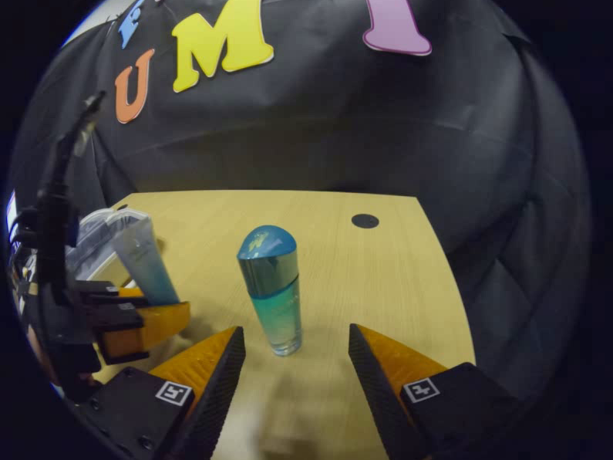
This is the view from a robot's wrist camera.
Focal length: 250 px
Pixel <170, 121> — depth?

I'd say 653 mm.

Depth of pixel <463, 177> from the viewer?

Somewhere near 582 mm.

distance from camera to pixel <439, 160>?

The camera is 574 mm from pixel <439, 160>.

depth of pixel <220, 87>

567 mm, roughly.

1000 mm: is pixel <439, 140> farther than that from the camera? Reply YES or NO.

NO

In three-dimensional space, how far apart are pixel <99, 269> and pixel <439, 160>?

About 778 mm.

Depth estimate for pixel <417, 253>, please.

412 mm.

